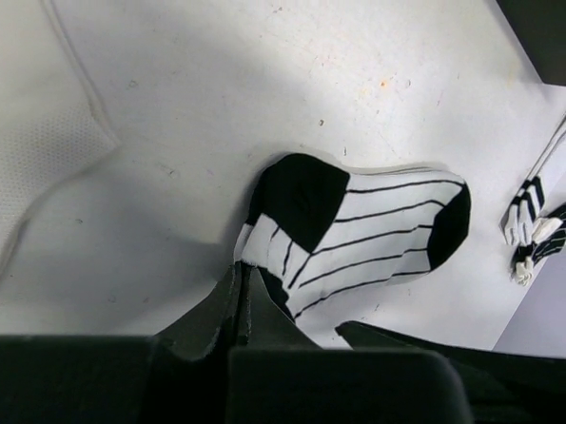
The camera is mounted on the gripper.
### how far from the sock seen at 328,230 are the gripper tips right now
0.068 metres in a straight line.

